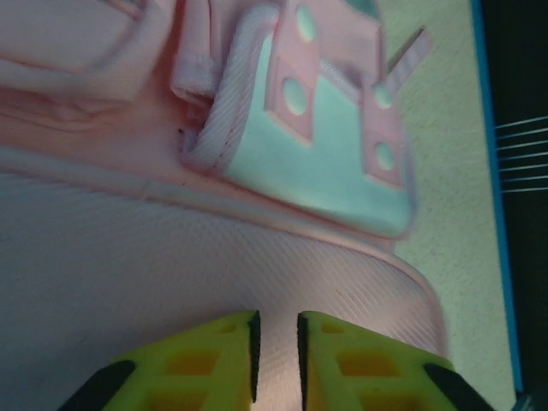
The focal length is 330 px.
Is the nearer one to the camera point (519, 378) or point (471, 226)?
point (471, 226)

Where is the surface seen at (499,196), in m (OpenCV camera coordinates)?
(0.389, -0.015, 0.569)

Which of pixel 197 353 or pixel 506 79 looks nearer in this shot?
pixel 197 353

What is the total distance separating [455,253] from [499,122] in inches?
11.01

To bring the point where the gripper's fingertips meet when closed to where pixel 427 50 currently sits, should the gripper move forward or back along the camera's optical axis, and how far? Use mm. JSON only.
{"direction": "forward", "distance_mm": 324}

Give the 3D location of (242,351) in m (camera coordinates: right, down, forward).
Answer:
(-0.006, 0.030, 0.068)

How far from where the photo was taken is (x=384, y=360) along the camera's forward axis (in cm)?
6.8

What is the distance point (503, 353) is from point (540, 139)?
0.344 metres

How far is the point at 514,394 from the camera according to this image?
541 mm

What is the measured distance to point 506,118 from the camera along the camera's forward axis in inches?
21.69

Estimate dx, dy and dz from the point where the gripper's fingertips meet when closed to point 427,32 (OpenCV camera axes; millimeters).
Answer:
(194, -253, 326)

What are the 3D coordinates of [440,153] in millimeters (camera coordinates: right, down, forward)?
(213, -66, 423)

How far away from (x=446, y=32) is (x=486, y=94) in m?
0.169

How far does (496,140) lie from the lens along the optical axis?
0.566m

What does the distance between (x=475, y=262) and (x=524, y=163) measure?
205 mm

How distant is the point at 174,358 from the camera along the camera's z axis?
6.9cm

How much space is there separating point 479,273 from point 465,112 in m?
0.235

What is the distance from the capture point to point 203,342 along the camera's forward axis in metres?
0.072

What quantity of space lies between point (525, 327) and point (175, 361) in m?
0.706

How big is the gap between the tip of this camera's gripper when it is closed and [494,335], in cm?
55.5

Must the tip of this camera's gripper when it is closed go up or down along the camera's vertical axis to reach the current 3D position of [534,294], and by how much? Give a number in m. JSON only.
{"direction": "down", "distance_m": 0.118}

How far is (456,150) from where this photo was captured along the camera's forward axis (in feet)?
1.487

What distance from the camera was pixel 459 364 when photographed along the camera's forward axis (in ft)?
1.405

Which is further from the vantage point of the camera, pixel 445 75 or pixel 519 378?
pixel 519 378

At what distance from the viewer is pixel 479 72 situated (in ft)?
1.792

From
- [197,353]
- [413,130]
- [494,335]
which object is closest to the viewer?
[197,353]

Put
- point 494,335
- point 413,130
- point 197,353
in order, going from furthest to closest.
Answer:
point 494,335, point 413,130, point 197,353
